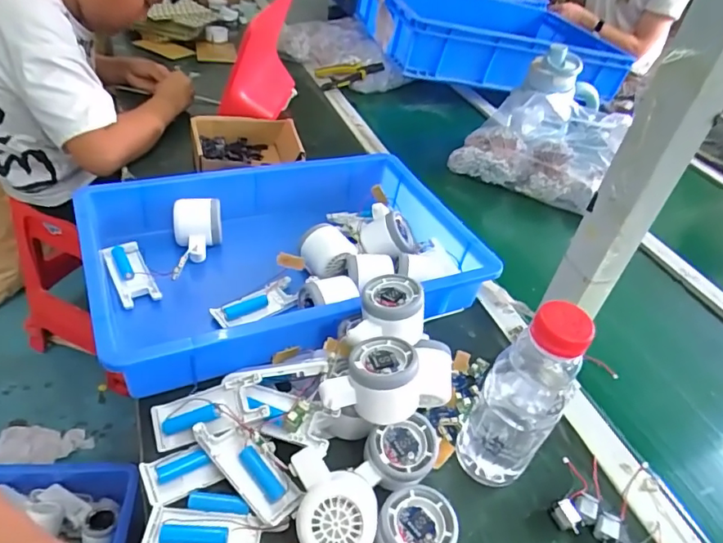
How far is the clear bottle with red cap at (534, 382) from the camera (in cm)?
42.3
